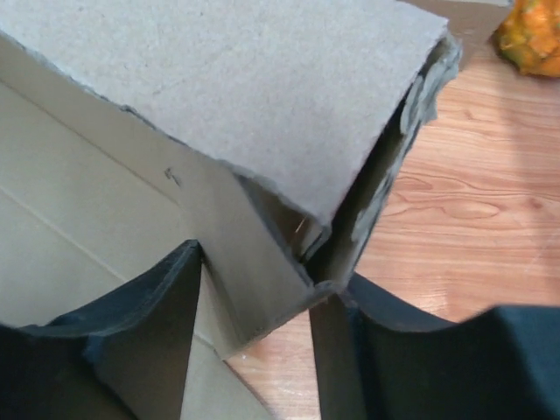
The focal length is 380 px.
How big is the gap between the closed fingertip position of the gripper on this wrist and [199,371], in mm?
102

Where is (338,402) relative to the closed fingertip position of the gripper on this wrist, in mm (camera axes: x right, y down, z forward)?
(31, 29, -57)

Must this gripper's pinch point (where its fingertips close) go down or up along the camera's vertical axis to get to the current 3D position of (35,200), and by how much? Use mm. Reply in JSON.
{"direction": "up", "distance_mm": 23}

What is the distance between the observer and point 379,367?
0.204 feet

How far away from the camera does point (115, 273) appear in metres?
0.221

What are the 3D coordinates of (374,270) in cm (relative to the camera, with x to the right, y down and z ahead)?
(6.1, 4.0, 25.0)

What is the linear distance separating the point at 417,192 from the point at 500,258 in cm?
7.0

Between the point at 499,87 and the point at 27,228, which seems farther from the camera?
the point at 499,87

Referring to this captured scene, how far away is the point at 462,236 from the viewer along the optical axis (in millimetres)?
270

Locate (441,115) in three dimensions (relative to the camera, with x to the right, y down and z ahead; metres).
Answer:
(0.127, -0.075, 0.305)

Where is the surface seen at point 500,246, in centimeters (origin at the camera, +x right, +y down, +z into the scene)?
(15.3, 2.5, 27.2)

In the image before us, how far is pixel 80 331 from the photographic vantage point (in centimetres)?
6.1

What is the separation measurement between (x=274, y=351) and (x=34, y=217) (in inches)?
6.71

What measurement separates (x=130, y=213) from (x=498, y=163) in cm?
27.2

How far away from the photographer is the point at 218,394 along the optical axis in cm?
20.8

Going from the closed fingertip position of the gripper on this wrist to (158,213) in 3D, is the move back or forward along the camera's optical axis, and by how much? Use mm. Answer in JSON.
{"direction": "forward", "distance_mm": 91}

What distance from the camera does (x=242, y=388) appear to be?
212 millimetres

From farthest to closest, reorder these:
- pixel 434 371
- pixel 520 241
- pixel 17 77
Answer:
pixel 520 241 > pixel 17 77 > pixel 434 371

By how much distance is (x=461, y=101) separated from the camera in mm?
313

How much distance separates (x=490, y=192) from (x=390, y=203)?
79mm

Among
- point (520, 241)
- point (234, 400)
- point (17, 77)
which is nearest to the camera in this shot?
point (234, 400)

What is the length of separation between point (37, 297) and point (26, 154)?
9.7cm

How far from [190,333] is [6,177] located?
0.191m

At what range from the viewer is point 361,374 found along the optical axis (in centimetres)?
7.1

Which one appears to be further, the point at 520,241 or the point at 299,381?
the point at 520,241

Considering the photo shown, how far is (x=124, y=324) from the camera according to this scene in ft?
0.229

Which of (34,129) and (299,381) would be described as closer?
(299,381)
